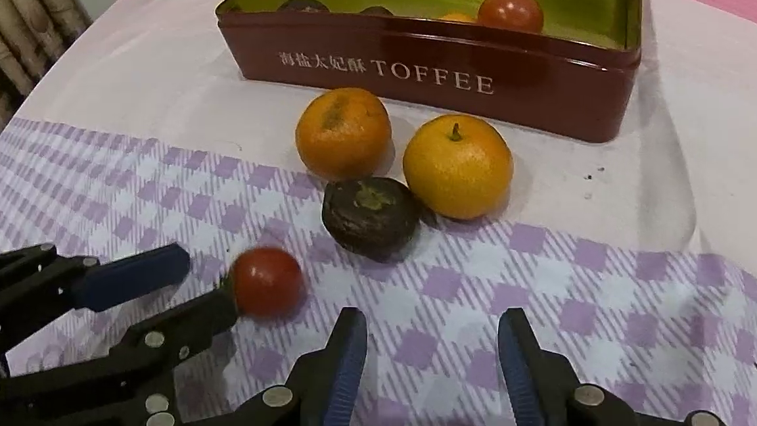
70 mm wide hole, the orange at 457,162 pass or not
(yes/no)
yes
how far is the red tomato at 267,277 from the orange at 457,162 in real life
(in millimetres)
approx 79 mm
Work out how far the orange at 457,162 is from the camera's viewpoint. (in millimetres)
It's roughly 142 mm from the lens.
Estimate the distance from the camera to the red tomato at 267,277. (in millimetres)
That's 134 mm.
